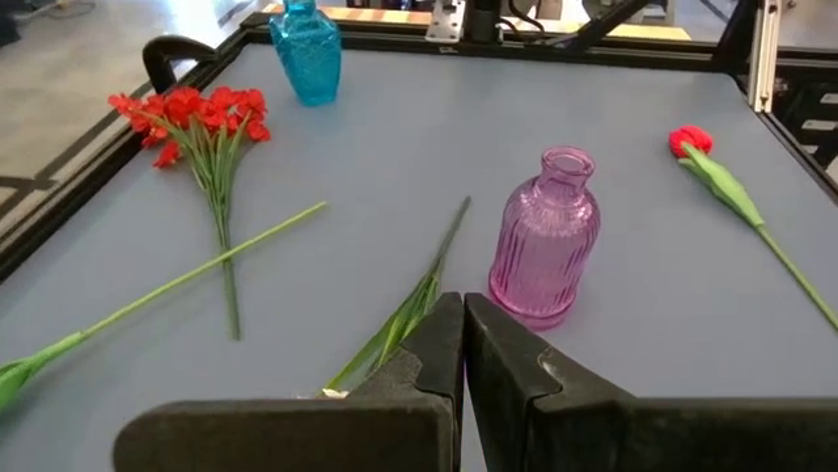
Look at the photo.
which one closer to gripper, the green stem at (813, 294) or the pink vase at (551, 214)?
A) the green stem B) the pink vase
B)

Does the TCP fall short of the green leaf at (726, 188) after 10 centimeters along its heading?
A) Yes B) No
A)

What's the sideways correction so the jaws line up with the green leaf at (726, 188)?
A) 28.2 centimeters left B) 28.2 centimeters right
B)

